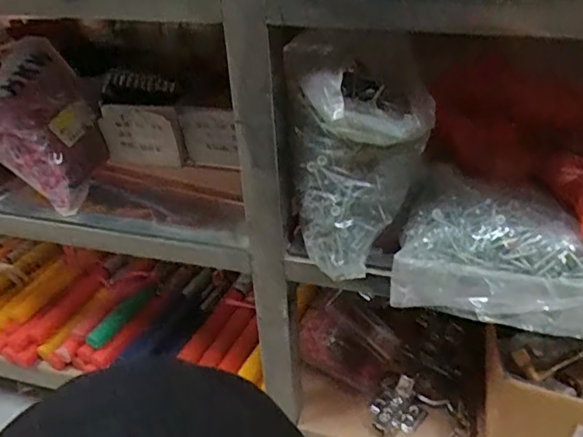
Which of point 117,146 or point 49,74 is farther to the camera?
point 117,146

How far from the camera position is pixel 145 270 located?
2.280 ft

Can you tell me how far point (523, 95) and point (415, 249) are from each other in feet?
0.553

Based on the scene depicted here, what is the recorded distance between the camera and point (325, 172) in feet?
1.330

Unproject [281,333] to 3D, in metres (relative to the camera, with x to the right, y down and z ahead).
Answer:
(-0.010, 0.106, 0.516)

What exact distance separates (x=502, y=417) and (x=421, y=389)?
0.359 ft

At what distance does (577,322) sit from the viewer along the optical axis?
0.389 meters

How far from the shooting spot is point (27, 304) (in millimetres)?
681

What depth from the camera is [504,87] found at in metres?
0.452

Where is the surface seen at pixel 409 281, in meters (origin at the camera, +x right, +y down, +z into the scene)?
(0.083, 0.045, 0.397)

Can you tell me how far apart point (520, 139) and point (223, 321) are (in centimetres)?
38.0

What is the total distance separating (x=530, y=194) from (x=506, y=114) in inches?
2.78

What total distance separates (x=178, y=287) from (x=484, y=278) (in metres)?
0.412

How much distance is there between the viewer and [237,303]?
65.6cm

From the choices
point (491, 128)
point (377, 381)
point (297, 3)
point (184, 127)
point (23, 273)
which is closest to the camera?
point (297, 3)

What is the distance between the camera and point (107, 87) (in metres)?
0.559

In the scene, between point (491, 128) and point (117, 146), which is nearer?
point (491, 128)

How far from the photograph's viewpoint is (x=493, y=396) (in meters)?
0.510

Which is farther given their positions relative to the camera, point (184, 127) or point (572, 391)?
point (184, 127)

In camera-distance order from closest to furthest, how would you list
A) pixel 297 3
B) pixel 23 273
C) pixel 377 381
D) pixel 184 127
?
pixel 297 3 → pixel 184 127 → pixel 377 381 → pixel 23 273

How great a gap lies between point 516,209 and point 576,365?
17.6 centimetres

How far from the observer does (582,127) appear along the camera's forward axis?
0.475 meters

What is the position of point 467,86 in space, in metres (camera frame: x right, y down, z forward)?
(0.138, -0.104, 0.442)
